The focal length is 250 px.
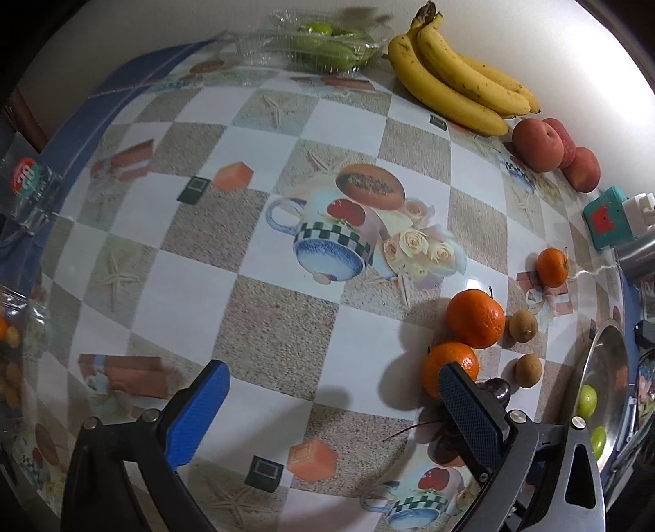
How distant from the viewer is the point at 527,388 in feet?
0.500

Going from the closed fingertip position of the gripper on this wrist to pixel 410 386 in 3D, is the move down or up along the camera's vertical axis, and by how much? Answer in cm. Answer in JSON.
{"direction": "down", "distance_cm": 2.7}

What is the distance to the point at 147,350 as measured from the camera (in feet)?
0.420

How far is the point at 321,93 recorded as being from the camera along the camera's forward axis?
0.194 metres

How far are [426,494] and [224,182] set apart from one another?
26.8 cm

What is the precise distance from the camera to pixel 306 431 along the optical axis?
130 millimetres

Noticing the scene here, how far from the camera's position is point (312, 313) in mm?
148

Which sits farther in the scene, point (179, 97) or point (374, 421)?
point (179, 97)

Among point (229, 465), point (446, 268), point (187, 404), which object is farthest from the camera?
point (446, 268)

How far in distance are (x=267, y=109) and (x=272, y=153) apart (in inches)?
2.39

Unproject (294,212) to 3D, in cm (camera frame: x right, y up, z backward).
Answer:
(-2.5, 5.0, -16.1)

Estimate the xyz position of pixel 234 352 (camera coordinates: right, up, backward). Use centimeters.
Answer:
(-5.7, -3.8, -13.6)

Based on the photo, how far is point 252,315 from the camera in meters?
0.143

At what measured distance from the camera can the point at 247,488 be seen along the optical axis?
0.114m

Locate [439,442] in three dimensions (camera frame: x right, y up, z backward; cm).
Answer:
(7.3, -10.5, -13.6)

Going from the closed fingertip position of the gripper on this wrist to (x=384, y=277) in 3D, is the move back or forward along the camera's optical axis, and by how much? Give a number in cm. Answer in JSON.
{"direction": "forward", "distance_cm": 2.8}

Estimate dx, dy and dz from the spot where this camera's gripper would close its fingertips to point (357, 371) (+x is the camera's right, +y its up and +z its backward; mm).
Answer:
(15, -15, -12)

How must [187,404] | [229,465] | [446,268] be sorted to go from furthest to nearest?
[446,268], [229,465], [187,404]

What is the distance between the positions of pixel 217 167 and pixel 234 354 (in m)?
0.138

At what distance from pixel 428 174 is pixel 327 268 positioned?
0.393 feet

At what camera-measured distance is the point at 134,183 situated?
15.2cm

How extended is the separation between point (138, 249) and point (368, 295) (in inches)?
6.56

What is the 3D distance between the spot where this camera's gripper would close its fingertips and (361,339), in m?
0.025

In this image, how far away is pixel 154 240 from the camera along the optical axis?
5.71 inches

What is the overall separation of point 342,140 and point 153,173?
16.2 cm

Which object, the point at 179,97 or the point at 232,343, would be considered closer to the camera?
the point at 232,343

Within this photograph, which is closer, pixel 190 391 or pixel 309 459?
pixel 190 391
